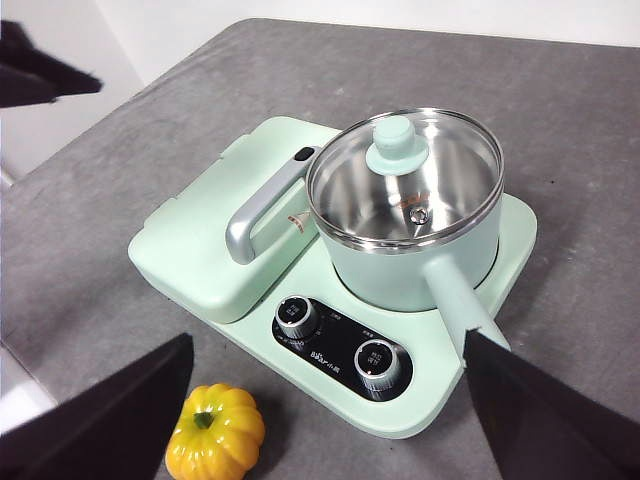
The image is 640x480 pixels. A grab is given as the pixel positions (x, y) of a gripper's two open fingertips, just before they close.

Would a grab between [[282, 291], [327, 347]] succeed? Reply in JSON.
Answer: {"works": true}

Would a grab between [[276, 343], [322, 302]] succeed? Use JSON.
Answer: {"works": true}

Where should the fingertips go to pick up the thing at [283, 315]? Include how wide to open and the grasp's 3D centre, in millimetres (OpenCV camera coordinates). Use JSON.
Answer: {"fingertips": [[271, 337], [326, 304]], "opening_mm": 55, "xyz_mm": [-25, 72, 393]}

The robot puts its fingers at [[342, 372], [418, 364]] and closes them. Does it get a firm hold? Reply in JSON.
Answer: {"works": true}

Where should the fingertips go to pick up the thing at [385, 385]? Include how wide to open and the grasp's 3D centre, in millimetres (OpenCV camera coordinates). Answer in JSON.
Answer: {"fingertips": [[344, 375], [416, 358]], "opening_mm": 57, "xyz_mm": [40, 99, 348]}

